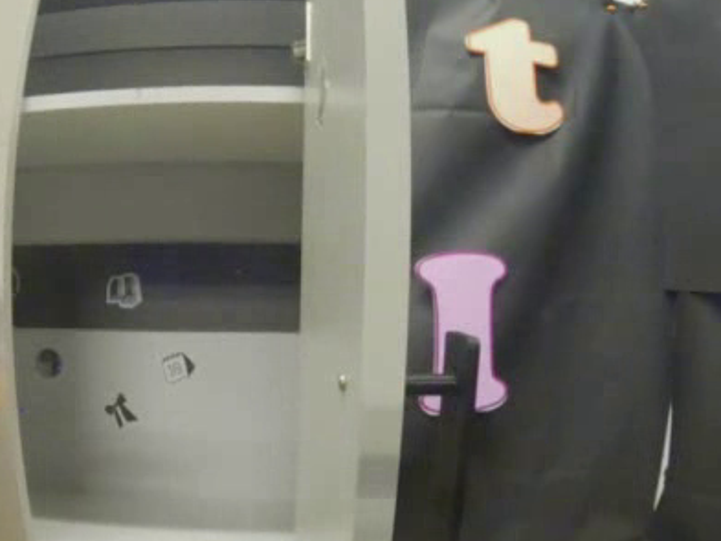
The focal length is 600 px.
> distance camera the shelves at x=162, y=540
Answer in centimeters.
About 52.0cm
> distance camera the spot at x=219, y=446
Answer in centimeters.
About 76.9cm
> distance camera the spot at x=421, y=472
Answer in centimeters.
About 102.0cm
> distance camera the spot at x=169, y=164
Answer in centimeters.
About 72.6cm
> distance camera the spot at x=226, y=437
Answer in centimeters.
About 77.1cm
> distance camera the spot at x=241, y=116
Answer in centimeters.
About 49.4cm
